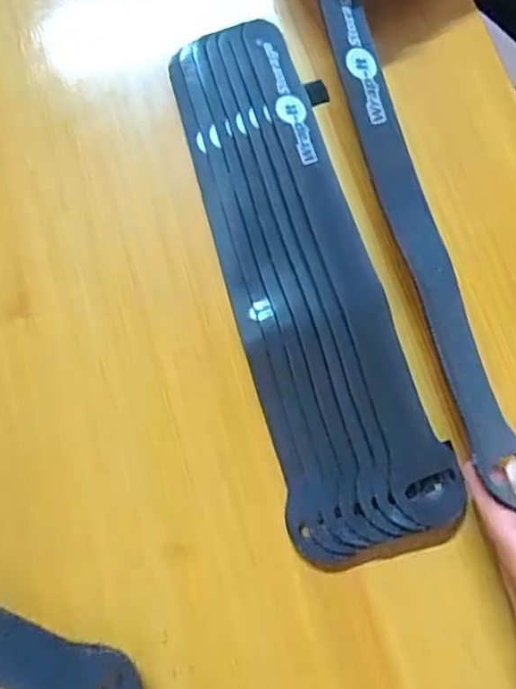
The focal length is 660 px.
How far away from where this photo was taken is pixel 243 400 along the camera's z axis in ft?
0.83

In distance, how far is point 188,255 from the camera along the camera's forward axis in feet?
0.86

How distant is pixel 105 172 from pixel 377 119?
11.5 cm

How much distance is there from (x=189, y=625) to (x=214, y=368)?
0.09 m

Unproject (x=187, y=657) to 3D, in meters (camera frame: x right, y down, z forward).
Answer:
(-0.024, 0.101, 0.242)

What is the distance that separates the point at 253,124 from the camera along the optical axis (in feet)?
0.83

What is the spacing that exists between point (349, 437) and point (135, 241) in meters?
0.11

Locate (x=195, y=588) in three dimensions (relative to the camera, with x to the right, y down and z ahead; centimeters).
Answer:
(-2.1, 8.0, 24.4)

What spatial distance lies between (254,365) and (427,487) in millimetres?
72

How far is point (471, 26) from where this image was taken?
261 mm

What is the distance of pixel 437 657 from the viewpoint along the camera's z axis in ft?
0.80

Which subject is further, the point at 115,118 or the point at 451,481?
the point at 115,118

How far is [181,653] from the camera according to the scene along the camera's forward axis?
0.795ft

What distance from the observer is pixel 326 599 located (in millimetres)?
246

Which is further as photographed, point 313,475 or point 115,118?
point 115,118

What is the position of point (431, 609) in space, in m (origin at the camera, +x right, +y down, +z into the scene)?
(0.058, 0.086, 0.245)

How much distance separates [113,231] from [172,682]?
0.523ft

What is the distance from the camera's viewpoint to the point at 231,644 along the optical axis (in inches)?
9.61

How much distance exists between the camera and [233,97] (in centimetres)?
25.4

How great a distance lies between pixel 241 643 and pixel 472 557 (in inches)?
3.28
